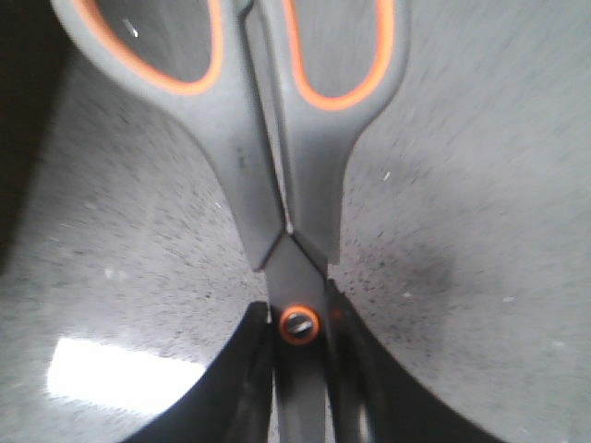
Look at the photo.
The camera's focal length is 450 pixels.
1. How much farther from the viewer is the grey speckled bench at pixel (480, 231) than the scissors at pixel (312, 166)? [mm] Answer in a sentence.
Subtracting the depth of the scissors at pixel (312, 166) from that of the grey speckled bench at pixel (480, 231) gives 226 millimetres.
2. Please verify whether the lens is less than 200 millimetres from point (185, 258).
no
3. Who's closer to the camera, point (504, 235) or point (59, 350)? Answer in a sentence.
Comparing point (504, 235) with point (59, 350), the nearer to the camera is point (59, 350).
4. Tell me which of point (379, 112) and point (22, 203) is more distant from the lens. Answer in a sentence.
In this photo, of point (379, 112) and point (22, 203), the more distant one is point (22, 203).
